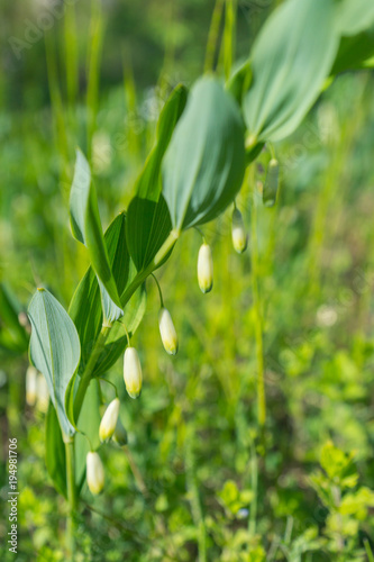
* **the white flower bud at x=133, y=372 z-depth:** 28.5 centimetres
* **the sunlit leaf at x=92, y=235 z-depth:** 26.2 centimetres
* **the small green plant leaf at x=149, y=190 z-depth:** 27.4 centimetres
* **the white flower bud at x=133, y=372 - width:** 0.7 centimetres
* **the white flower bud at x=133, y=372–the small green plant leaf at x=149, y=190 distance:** 7.1 centimetres
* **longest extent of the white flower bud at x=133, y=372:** 1.9 centimetres
